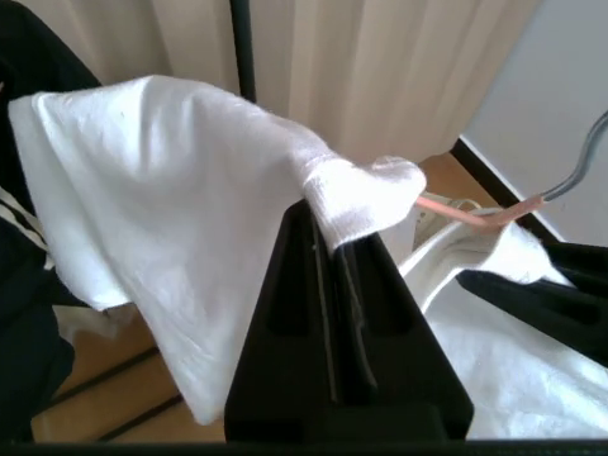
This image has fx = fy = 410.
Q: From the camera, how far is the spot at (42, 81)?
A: 452 millimetres
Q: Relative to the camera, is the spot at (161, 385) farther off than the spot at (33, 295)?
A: yes
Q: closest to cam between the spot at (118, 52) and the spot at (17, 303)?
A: the spot at (17, 303)
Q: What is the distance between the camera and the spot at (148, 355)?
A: 1199 millimetres
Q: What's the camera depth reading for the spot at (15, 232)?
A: 417 millimetres
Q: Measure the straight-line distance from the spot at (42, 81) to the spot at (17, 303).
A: 259 millimetres
